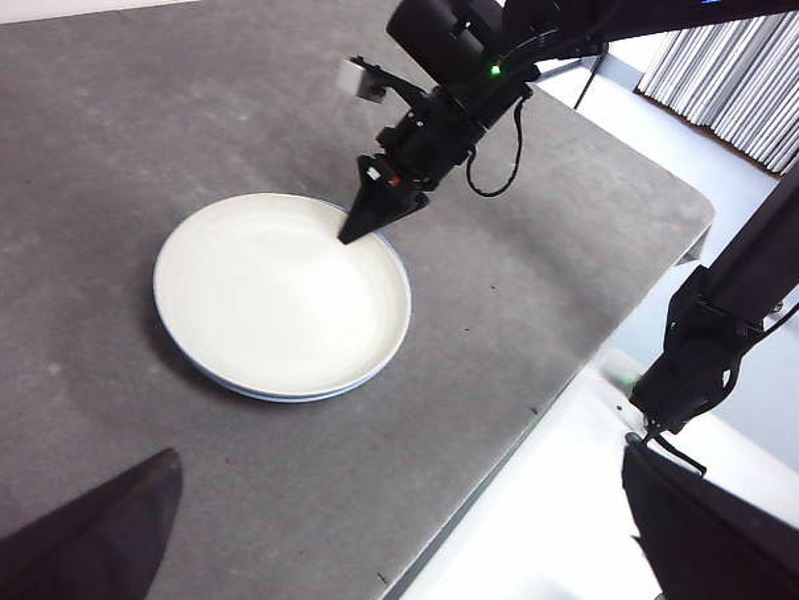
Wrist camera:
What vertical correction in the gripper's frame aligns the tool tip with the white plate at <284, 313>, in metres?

Down by 0.111 metres

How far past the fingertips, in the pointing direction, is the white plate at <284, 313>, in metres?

0.391 metres

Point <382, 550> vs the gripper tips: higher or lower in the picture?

Lower

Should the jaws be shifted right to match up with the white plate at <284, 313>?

No

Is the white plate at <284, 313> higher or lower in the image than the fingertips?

Higher

